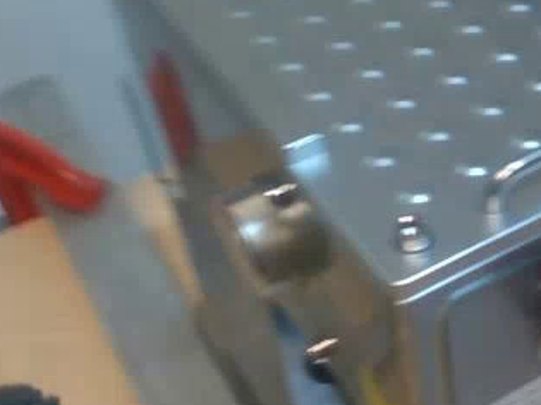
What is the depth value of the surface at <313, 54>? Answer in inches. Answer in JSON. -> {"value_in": 12.4}
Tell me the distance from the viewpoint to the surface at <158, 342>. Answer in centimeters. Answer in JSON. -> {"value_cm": 61.4}
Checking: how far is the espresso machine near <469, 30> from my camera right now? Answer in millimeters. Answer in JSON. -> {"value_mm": 308}
